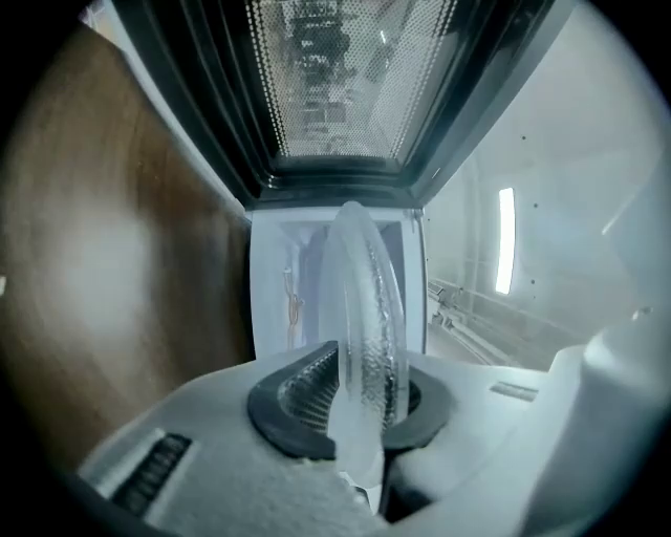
### Estimate how far from the lens the surface at (375, 345) is. Measure in millimeters.
88 mm

### What's the distance from my viewpoint to the surface at (408, 179) in millimeters?
176 mm

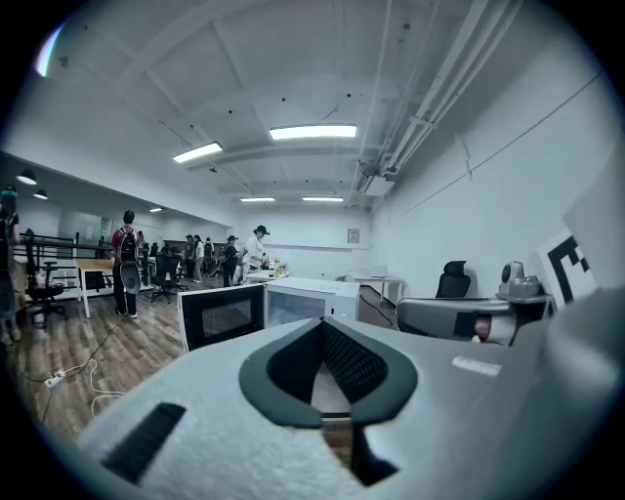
### Estimate how far from the lens the surface at (327, 247) is. Measure in millimeters.
5610 mm

### What's the distance from my viewpoint to the surface at (274, 121) in millimeters?
2356 mm

